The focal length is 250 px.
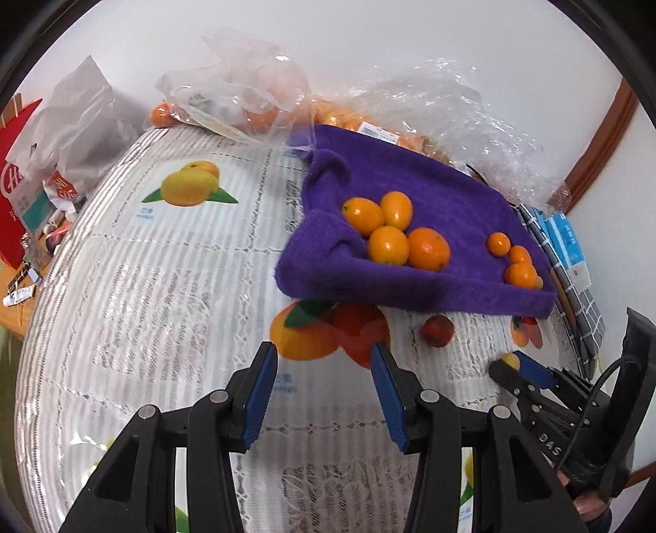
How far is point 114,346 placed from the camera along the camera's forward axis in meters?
0.111

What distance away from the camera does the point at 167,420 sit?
65 millimetres

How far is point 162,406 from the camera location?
10.6cm

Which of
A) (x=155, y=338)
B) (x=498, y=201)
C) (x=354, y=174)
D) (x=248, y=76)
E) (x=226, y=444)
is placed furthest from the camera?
(x=498, y=201)

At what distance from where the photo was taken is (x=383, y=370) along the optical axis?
0.094 m

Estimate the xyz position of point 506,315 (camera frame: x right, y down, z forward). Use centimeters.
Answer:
(20.0, 3.4, 22.3)

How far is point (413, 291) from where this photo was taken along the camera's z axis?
16.9 centimetres

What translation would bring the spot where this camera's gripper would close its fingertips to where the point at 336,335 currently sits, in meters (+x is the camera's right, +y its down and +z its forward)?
(0.009, -0.001, 0.030)

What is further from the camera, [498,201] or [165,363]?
[498,201]

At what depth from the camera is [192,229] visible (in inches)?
6.76

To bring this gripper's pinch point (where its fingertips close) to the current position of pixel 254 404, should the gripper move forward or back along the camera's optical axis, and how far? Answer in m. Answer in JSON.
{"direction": "back", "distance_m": 0.053}

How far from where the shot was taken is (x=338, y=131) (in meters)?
0.257

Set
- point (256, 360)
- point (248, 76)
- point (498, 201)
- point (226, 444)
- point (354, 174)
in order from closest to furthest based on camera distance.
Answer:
point (226, 444)
point (256, 360)
point (248, 76)
point (354, 174)
point (498, 201)

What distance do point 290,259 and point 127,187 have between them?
189 mm

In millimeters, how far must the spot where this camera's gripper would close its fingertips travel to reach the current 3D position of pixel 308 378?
25

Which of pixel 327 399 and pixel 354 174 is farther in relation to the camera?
pixel 354 174

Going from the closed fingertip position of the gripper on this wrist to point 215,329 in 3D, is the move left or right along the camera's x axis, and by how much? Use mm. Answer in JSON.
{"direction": "left", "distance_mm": 64}

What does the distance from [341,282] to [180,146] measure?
24.5 centimetres

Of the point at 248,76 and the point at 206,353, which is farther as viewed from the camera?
the point at 248,76

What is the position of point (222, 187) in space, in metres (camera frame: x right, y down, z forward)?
(-0.092, -0.087, 0.204)

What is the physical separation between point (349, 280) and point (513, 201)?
0.445 meters

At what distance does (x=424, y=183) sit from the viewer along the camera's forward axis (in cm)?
30.9

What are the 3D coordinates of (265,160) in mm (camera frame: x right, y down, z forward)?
(-62, -132, 242)

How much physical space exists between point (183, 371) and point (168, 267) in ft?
0.240

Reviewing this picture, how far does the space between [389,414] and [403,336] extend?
0.335 feet

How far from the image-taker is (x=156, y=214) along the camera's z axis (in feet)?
0.554

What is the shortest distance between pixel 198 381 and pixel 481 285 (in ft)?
0.704
